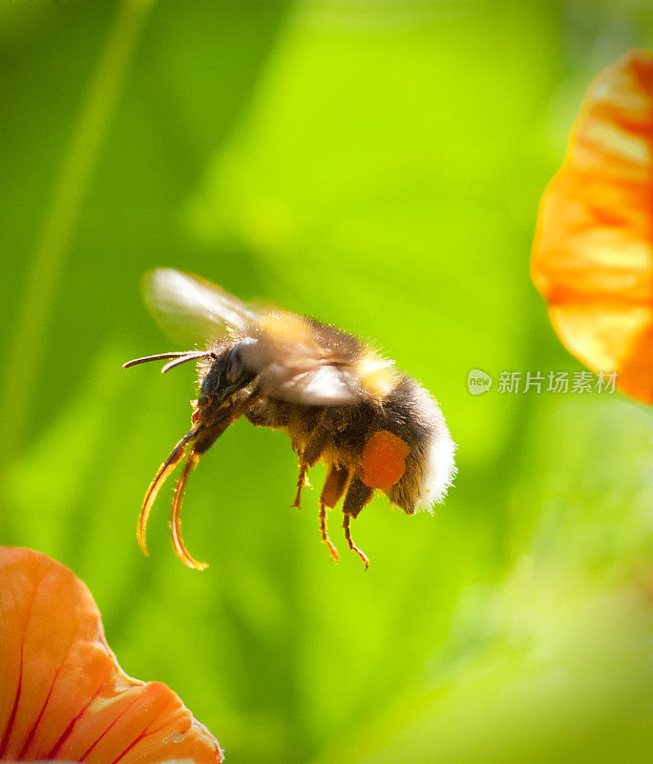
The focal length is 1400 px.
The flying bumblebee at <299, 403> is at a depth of 72 mm.
